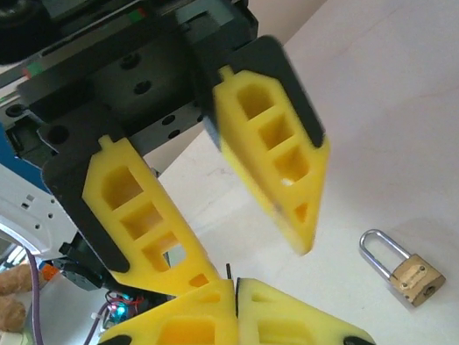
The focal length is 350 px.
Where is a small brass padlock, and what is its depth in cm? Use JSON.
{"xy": [414, 277], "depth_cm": 24.5}
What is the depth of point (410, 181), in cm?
30.8
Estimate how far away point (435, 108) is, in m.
0.333
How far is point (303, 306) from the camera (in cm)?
7.5
